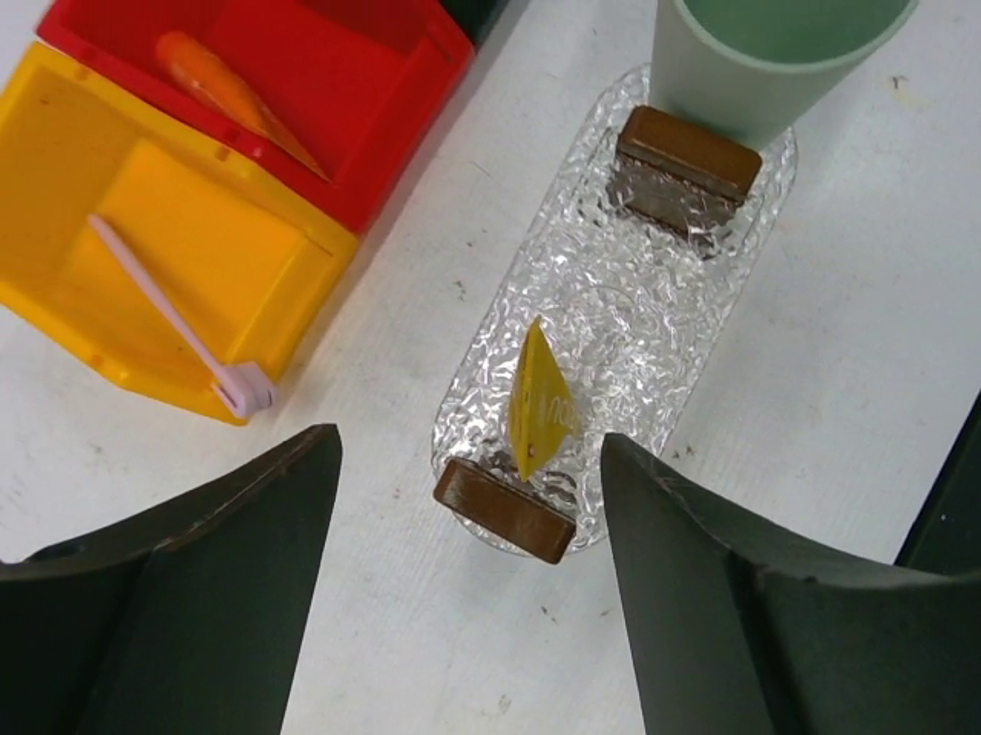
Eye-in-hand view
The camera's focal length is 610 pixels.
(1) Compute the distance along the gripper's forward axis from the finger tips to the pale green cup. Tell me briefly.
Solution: Still 13.1 centimetres.
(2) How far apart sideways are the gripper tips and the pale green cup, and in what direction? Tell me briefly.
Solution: About 9.0 centimetres to the right, I think.
